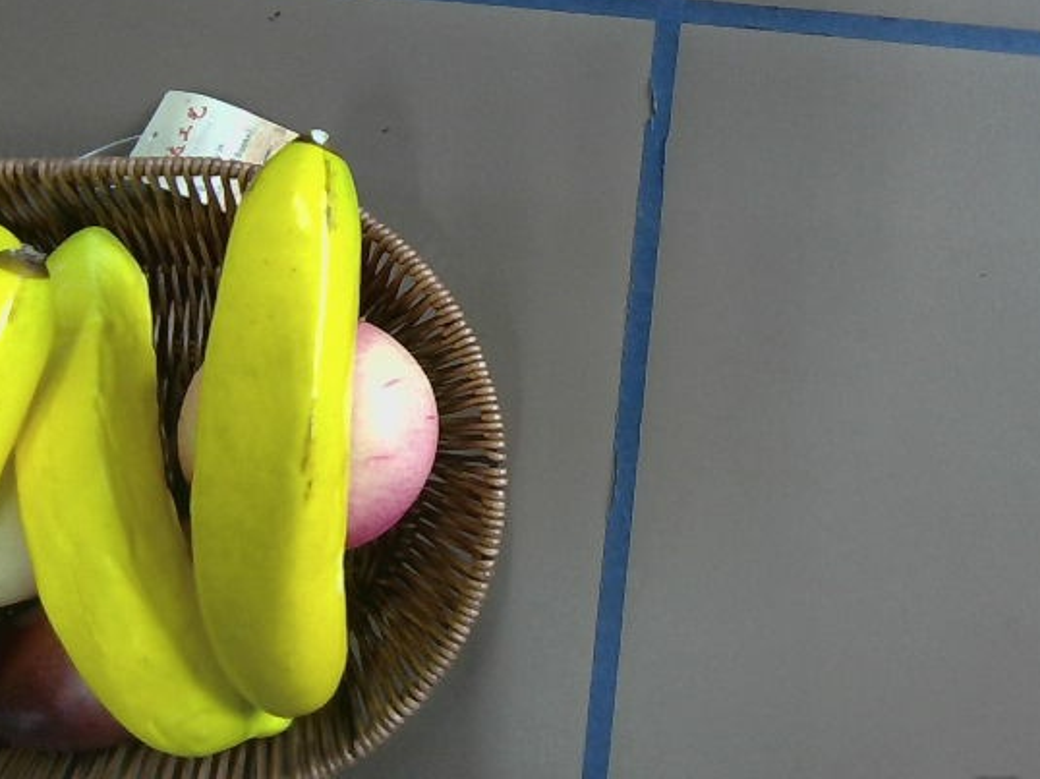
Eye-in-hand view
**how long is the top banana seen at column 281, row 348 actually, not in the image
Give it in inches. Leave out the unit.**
6.3

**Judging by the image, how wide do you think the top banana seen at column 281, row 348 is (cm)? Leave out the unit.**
4.1

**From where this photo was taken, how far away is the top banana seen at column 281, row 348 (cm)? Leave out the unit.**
23.3

